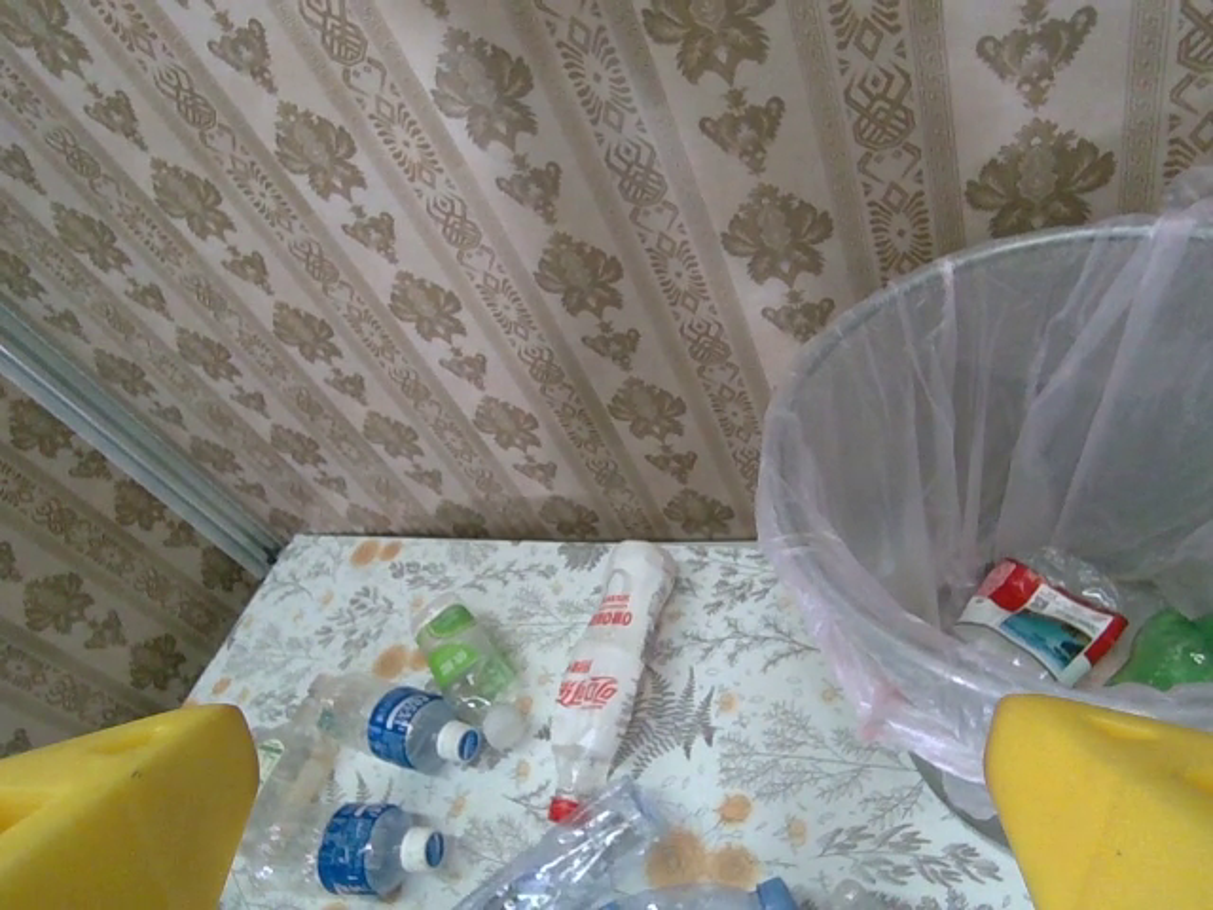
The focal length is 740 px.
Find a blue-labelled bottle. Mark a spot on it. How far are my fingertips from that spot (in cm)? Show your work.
Where the fingertips would meet: at (621, 736), depth ≈ 9.3 cm
Blue-labelled bottle: at (402, 725), depth ≈ 61.3 cm
Ahead = object depth − fingertip depth = 61.3 − 9.3 = 52.0 cm
Right of the fingertips ≈ -17.5 cm
Down from the fingertips ≈ 19.0 cm
Total distance = √(ahead² + right² + down²) = √(52.0² + (-17.5)² + 19.0²) = 58.1 cm
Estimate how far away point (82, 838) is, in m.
0.065
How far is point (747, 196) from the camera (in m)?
0.439
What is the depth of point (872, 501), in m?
0.415
